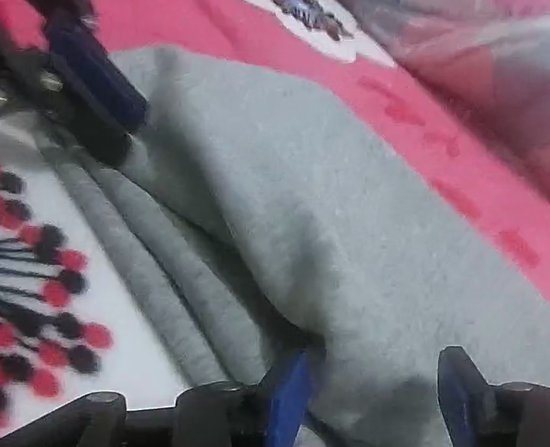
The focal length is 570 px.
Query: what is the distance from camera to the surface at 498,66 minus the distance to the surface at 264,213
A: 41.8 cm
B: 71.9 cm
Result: A
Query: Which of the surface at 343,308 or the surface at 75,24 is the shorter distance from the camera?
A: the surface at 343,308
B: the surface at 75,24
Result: A
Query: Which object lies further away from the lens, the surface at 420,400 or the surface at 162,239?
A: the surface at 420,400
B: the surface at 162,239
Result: B
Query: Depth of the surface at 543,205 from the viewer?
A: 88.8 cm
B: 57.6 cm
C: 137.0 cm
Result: B
